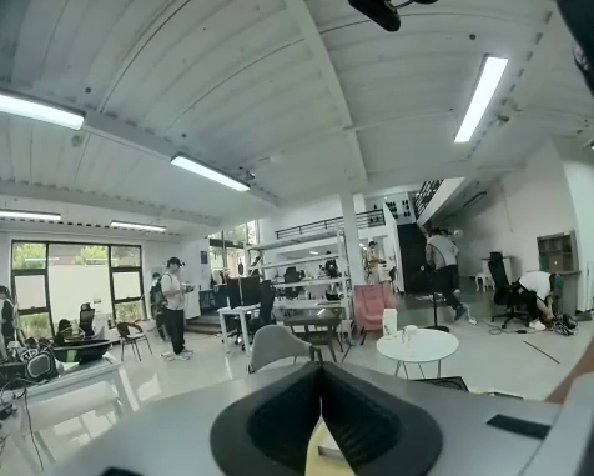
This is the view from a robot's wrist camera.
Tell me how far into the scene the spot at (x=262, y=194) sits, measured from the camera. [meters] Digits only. 3.75
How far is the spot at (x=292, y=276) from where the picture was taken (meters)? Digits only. 4.51
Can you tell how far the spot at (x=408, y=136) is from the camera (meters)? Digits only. 2.28
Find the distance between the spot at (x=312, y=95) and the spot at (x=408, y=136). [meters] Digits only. 1.49
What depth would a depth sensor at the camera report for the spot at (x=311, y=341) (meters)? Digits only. 2.14
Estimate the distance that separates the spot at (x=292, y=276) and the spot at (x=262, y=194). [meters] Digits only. 2.03
